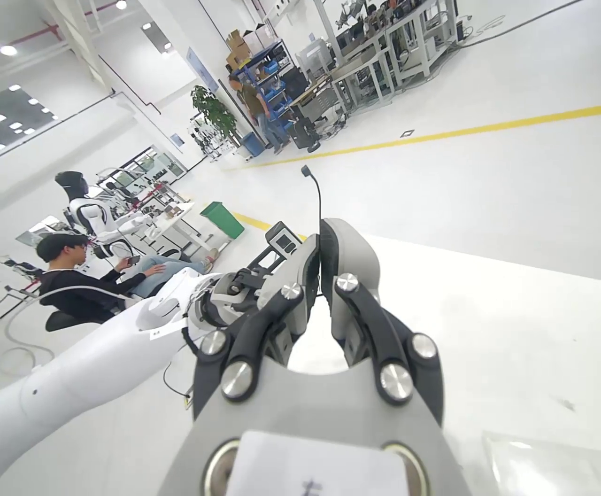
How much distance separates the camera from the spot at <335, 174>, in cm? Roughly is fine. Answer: 253
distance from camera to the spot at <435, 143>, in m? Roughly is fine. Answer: 1.92
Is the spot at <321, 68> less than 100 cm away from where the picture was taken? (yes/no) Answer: No
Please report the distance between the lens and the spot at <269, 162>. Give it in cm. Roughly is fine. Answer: 430
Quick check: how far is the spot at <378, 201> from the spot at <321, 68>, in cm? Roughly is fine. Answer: 314
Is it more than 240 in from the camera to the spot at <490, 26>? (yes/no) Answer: No
